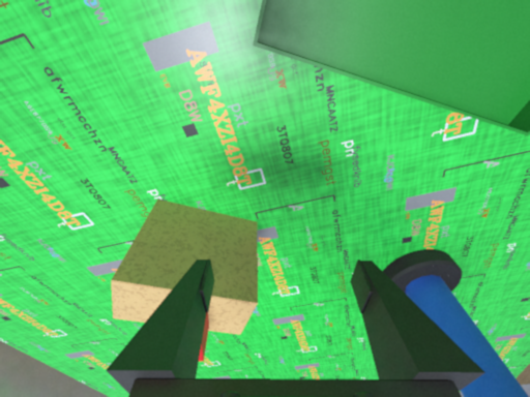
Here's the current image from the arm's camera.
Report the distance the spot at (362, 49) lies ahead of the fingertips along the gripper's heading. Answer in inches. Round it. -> 5
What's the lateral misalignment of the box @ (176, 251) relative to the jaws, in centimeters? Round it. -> 8 to the left
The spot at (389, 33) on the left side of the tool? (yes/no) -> No.
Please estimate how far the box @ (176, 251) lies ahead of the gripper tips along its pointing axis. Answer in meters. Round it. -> 0.06
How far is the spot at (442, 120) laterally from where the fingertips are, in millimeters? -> 136 to the right
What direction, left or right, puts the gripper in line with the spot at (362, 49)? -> right
